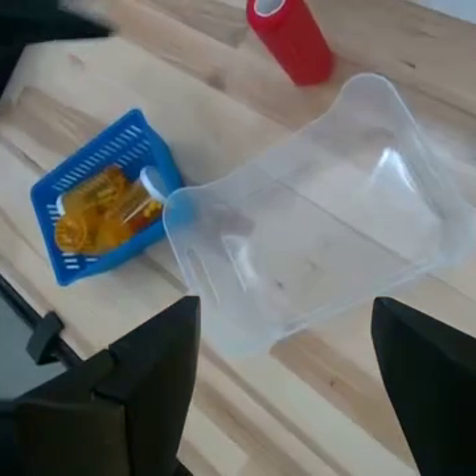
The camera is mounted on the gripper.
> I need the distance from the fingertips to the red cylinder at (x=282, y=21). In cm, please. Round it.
25
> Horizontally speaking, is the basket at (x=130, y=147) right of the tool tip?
No
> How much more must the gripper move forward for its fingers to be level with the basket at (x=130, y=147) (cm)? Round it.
34
